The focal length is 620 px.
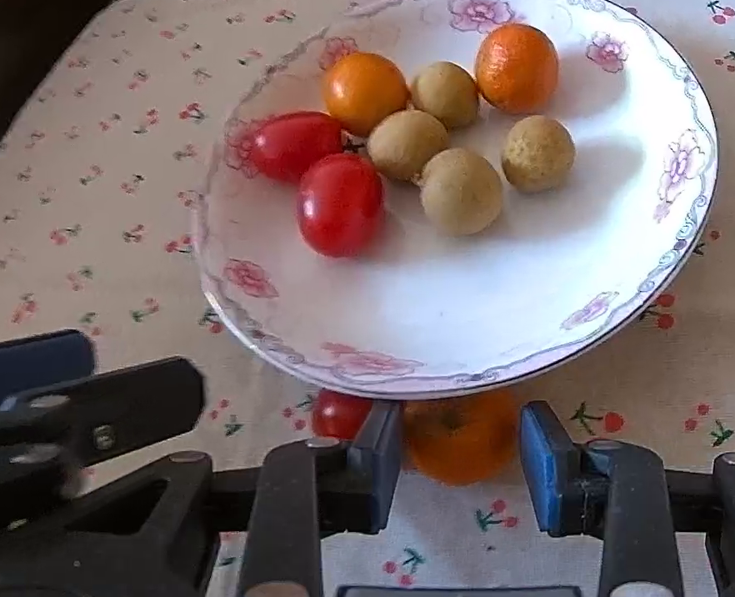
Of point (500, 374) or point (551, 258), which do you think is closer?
point (500, 374)

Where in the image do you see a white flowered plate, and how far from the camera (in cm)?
(453, 333), 19.4 cm

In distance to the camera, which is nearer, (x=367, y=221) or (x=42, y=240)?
(x=367, y=221)

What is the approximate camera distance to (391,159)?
8.47 inches

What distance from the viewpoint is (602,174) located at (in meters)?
0.20

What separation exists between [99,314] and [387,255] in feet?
0.43

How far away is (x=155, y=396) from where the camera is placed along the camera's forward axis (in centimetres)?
14.8

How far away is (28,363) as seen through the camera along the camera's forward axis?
0.509 feet

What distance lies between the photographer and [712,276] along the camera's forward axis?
0.592ft

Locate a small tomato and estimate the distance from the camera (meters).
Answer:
(341,414), 0.178 meters

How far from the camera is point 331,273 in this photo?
22.1cm

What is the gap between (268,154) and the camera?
0.23 meters

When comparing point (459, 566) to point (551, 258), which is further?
point (551, 258)

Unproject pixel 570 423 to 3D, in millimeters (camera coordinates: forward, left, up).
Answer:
(176, -60, -38)

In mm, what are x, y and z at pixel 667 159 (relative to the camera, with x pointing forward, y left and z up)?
(184, -98, 46)

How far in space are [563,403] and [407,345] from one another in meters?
0.05

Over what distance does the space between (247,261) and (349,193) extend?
0.04m

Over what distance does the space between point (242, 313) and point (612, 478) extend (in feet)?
0.44

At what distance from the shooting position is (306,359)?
0.18 metres
